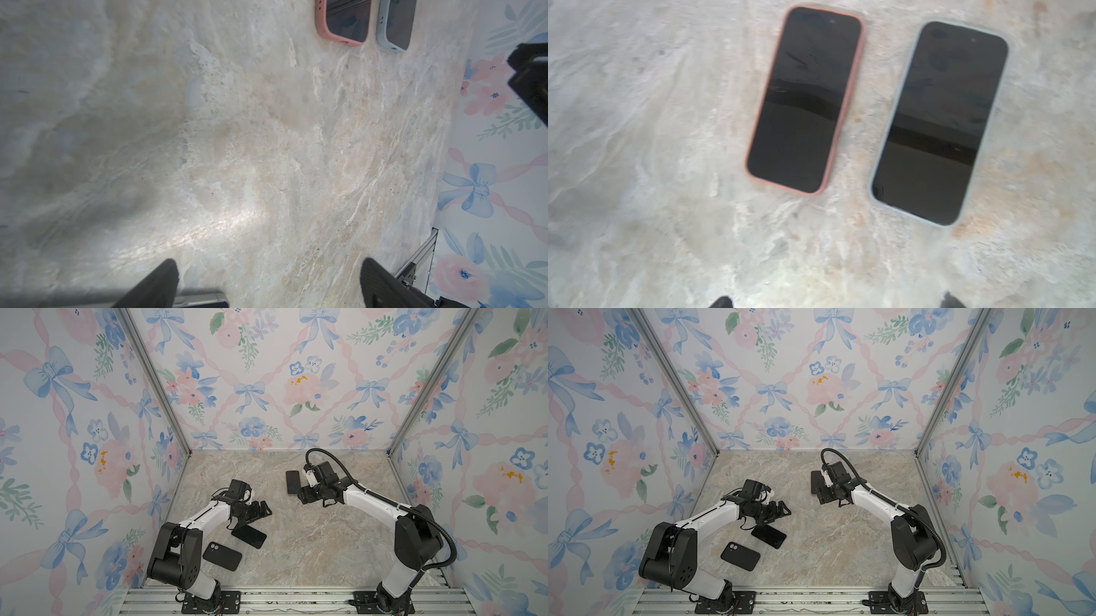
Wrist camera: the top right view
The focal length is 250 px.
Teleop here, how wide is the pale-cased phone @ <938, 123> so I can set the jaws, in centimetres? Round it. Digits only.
7
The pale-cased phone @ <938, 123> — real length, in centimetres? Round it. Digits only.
15
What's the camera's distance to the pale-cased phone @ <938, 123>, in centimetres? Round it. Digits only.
20
